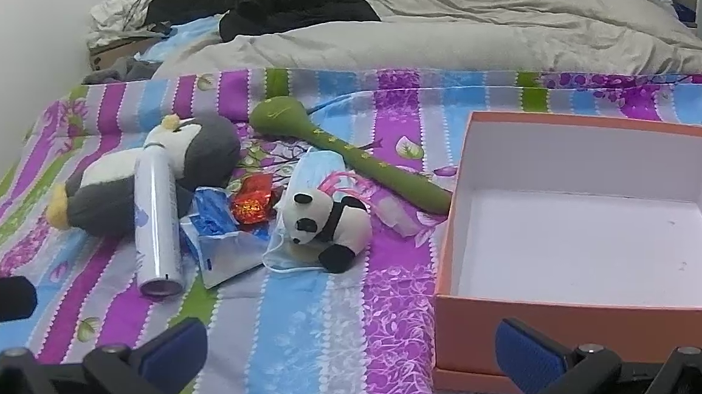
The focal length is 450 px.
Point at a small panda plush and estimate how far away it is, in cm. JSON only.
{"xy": [315, 218], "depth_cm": 49.0}
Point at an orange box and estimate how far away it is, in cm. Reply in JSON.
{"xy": [626, 235], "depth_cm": 47.1}
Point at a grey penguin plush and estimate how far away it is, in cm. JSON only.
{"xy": [96, 199], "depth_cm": 56.1}
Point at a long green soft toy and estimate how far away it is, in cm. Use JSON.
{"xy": [278, 117], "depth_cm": 76.6}
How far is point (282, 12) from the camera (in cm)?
111.9
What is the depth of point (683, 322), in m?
0.250
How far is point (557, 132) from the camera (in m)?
0.502
